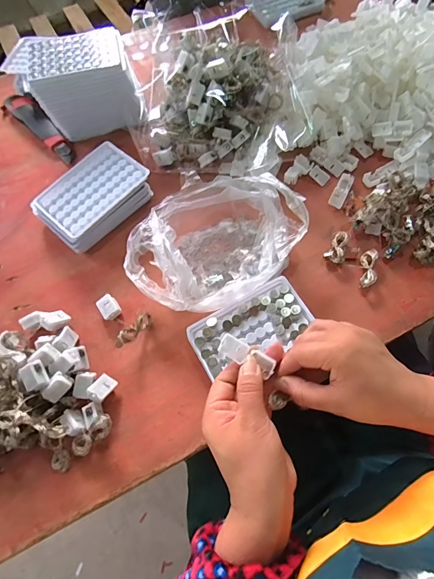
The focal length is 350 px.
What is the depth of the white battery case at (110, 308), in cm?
42.3
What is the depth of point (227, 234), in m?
0.403
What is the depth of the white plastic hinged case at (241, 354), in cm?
32.7
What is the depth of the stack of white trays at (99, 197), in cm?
47.4
